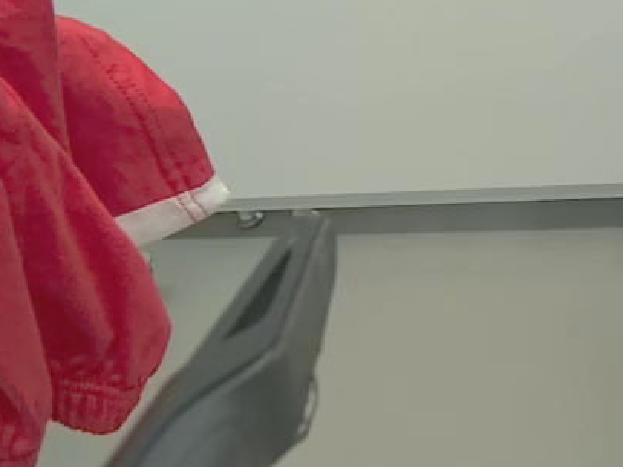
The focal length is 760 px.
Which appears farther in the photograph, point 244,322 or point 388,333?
point 388,333

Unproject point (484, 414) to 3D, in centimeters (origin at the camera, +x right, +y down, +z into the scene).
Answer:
(17.1, 17.9, 74.1)

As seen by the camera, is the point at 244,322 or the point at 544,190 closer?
the point at 244,322

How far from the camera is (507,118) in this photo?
848 millimetres

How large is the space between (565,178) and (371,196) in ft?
0.82

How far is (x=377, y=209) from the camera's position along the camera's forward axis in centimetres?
108.8

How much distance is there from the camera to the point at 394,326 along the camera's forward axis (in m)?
0.88

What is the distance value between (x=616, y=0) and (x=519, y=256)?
0.33m

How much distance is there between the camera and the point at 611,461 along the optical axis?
2.146ft

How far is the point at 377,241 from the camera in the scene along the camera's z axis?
3.360ft

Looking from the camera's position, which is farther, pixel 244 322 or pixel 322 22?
pixel 322 22

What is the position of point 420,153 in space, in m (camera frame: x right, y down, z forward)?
(0.133, -0.097, 0.916)

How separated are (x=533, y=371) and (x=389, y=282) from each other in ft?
0.78

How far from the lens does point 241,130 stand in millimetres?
981

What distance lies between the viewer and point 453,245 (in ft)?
3.19

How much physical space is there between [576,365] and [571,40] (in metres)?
0.34

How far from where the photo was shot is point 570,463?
0.67 m

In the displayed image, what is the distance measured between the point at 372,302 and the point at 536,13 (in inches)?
15.44

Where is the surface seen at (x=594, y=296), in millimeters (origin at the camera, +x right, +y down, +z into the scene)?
(319, 73, 822)

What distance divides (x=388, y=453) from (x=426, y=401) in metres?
0.07

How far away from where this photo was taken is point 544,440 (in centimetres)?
69.6
